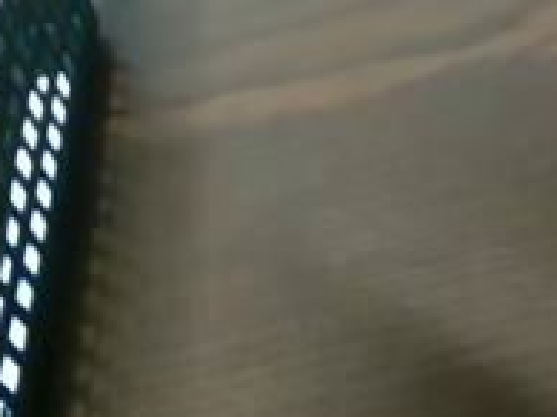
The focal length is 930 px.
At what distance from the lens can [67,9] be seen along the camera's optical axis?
336 millimetres

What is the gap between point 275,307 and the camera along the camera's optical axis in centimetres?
27.1

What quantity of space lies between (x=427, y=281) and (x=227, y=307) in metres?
0.059

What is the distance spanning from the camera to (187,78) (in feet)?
1.129

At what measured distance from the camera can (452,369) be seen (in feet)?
0.797

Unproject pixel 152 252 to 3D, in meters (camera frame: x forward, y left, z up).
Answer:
(0.297, 0.039, -0.013)

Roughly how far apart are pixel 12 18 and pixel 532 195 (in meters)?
0.163

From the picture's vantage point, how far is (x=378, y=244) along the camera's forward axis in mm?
273

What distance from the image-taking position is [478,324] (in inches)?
9.75

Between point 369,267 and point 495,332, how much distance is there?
0.042 m

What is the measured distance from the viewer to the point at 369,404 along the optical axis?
244 millimetres

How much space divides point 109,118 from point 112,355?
10.1 cm

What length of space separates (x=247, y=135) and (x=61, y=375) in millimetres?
97

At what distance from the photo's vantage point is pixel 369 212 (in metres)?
0.280

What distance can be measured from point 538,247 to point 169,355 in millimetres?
108

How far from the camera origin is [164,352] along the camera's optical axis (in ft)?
0.897

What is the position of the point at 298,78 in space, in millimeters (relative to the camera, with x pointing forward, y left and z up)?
(326, -7, 46)

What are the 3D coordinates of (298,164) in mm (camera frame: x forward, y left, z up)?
(301, -7, 15)
